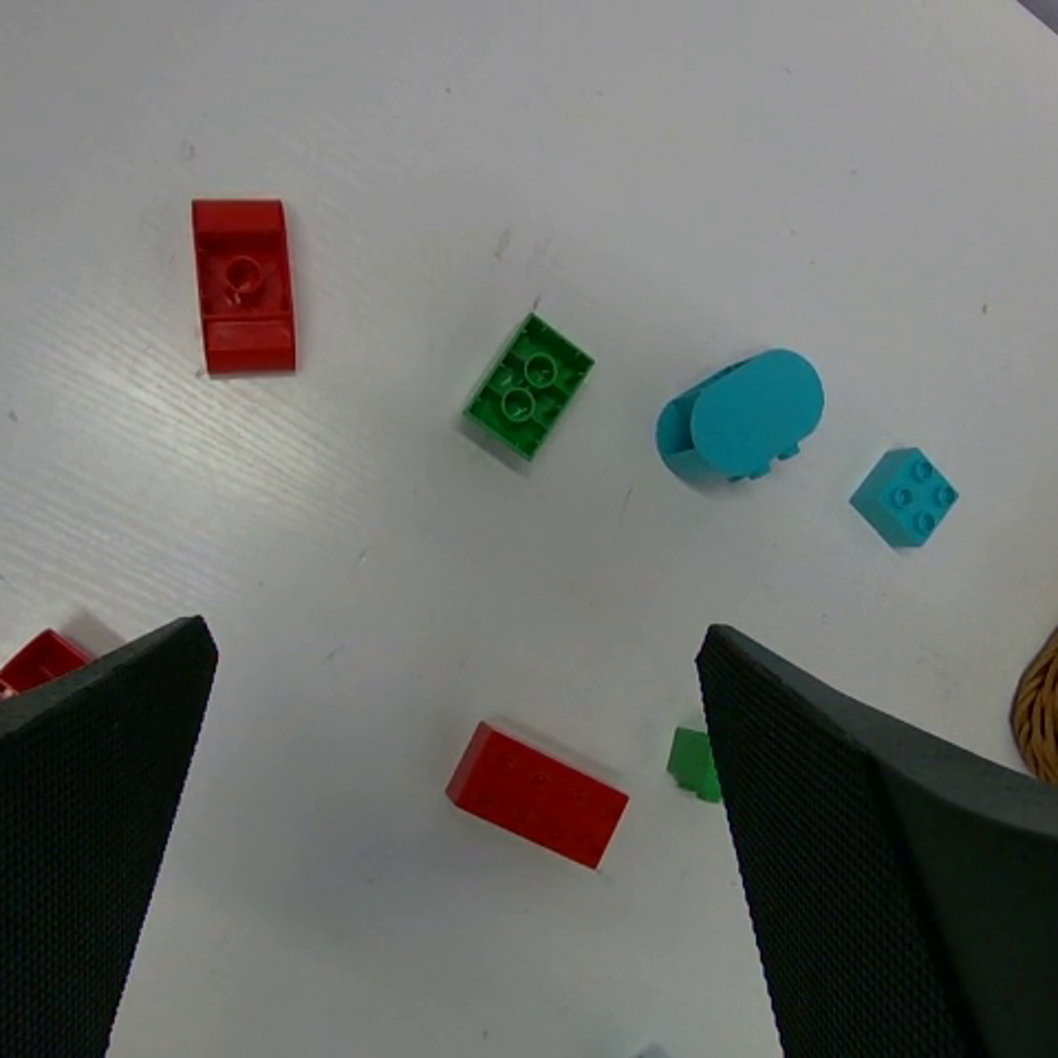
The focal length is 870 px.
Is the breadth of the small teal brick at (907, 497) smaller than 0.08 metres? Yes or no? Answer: yes
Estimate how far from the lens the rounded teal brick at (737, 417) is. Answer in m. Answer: about 0.332 metres
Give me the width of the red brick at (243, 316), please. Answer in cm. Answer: about 3.3 centimetres
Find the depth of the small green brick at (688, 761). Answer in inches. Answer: about 13.6 inches
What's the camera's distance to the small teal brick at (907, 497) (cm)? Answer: about 36.8 centimetres
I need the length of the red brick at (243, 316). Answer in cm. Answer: about 6.0 centimetres
